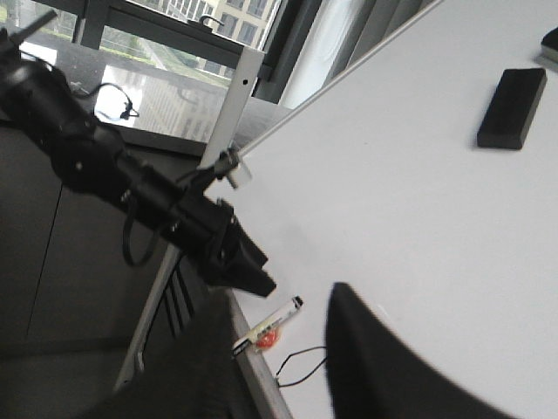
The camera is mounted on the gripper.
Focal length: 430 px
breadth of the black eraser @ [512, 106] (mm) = 53
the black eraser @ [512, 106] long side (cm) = 11
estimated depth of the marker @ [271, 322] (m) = 0.53
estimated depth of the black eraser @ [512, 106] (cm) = 52
